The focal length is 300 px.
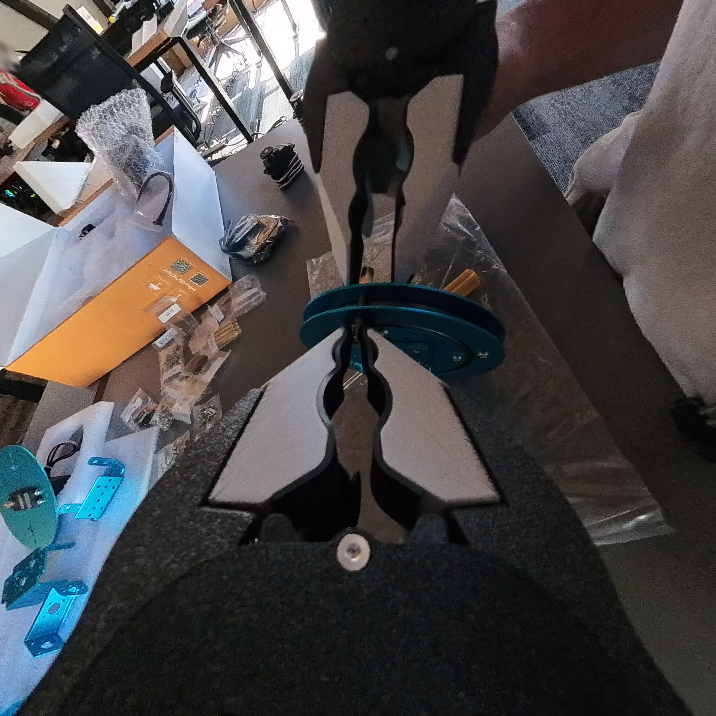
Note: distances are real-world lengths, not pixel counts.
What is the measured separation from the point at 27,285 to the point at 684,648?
0.78m

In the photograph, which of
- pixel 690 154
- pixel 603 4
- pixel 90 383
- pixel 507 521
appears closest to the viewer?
pixel 507 521

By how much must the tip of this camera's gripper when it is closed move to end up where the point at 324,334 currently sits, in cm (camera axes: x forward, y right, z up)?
(1.0, -1.8, -0.2)

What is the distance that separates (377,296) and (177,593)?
0.12 metres

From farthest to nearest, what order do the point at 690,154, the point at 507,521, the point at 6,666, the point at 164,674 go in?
the point at 6,666 → the point at 690,154 → the point at 507,521 → the point at 164,674

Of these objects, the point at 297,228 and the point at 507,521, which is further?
the point at 297,228

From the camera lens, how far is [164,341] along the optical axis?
394mm

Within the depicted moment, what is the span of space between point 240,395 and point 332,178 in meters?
0.23

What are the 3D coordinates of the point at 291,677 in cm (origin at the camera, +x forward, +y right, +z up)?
(3.9, -0.9, -4.2)

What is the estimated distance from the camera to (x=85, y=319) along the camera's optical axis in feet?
1.17

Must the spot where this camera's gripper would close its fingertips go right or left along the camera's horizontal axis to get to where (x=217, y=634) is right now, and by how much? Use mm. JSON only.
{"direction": "left", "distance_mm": 20}

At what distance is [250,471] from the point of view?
2.73 inches

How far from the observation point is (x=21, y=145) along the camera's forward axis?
1991 mm

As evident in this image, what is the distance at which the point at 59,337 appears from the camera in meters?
0.36

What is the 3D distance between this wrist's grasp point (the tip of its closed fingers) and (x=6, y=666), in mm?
471

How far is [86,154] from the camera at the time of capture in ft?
7.74

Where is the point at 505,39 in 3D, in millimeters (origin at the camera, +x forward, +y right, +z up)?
(187, 92, 199)

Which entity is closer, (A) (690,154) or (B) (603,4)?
(A) (690,154)

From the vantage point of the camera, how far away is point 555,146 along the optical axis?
1.19 metres

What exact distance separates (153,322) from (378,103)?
370 mm

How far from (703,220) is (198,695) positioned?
0.763 ft

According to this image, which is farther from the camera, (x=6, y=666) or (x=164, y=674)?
(x=6, y=666)

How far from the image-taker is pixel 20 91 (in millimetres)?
2638

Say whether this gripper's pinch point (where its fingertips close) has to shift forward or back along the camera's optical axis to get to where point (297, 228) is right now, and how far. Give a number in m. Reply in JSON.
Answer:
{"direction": "forward", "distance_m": 0.230}

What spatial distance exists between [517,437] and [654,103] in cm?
19.9

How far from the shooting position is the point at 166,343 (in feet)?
1.29

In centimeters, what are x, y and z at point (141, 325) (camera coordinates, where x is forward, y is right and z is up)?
(38.9, -28.1, 4.2)
